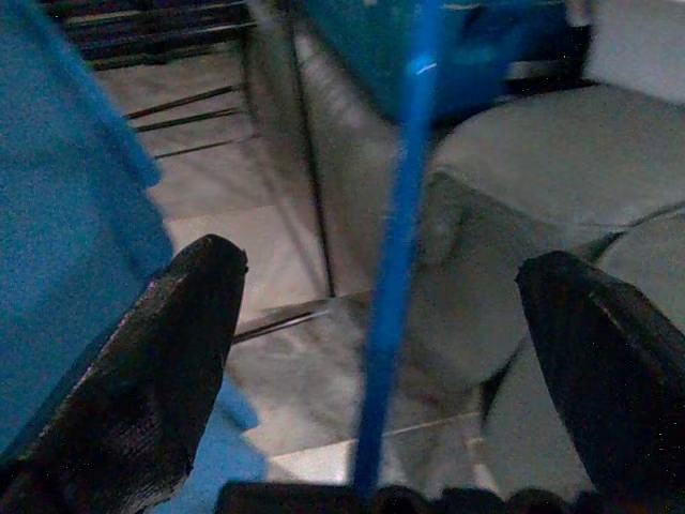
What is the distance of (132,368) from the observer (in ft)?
0.196

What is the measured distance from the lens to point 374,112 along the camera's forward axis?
26.31 inches

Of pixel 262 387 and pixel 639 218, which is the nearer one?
pixel 639 218

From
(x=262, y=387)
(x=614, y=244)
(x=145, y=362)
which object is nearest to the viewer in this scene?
(x=145, y=362)

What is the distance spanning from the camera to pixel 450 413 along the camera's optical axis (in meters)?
0.845

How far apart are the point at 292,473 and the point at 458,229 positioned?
1.733ft

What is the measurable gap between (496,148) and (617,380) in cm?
42.6

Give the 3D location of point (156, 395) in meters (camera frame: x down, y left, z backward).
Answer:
(0.021, 0.027, -0.061)

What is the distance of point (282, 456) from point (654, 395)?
815mm

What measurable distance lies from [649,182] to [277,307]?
0.736 metres

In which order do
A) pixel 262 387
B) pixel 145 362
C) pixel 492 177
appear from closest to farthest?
pixel 145 362 → pixel 492 177 → pixel 262 387

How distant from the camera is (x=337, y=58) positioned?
2.400ft

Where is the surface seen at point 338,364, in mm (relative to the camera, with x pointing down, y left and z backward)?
(233, 13, -894)

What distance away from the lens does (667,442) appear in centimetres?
6.0

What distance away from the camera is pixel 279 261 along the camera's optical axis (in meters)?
1.040

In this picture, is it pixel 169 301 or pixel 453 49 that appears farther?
pixel 453 49

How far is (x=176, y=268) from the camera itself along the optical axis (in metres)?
0.081

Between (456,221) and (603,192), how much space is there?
0.175 meters

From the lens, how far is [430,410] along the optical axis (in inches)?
33.33

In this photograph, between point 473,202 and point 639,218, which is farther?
point 473,202

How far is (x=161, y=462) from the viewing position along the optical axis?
6.5 centimetres

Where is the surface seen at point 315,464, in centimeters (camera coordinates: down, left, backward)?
(38.3, 5.4, -77.8)

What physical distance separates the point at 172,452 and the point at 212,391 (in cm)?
1.5
